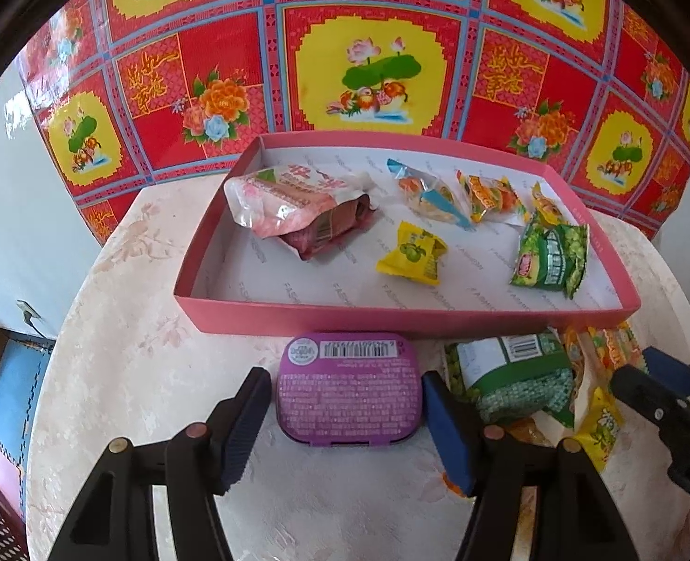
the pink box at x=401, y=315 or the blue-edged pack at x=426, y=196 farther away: blue-edged pack
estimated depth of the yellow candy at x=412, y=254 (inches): 6
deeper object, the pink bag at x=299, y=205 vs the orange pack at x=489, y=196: orange pack
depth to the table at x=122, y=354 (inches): 5
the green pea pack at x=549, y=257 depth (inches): 6
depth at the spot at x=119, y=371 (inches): 5
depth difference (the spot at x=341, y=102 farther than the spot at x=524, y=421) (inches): 4
